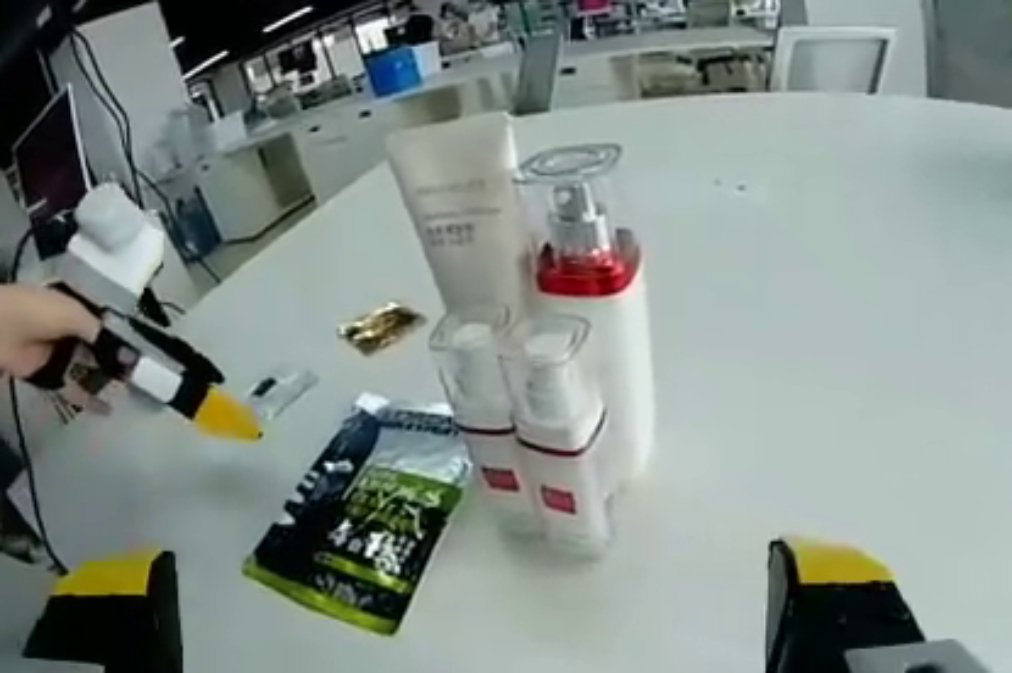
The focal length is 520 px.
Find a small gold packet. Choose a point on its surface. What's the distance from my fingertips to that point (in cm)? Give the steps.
Where the fingertips would meet: pixel (513, 535), depth ≈ 12.8 cm
Small gold packet: pixel (386, 325), depth ≈ 45.6 cm
Ahead = object depth − fingertip depth = 45.6 − 12.8 = 32.8 cm
Right of the fingertips ≈ -8.7 cm
Down from the fingertips ≈ -5.5 cm
Straight-line distance = √(ahead² + right² + down²) = √(32.8² + (-8.7)² + (-5.5)²) = 34.4 cm
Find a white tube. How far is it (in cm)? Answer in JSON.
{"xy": [457, 167], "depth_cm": 19.8}
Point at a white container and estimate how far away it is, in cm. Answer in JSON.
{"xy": [466, 340], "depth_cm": 18.3}
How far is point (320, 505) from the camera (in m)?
0.287
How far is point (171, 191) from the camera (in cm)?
352.0
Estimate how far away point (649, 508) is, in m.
0.230
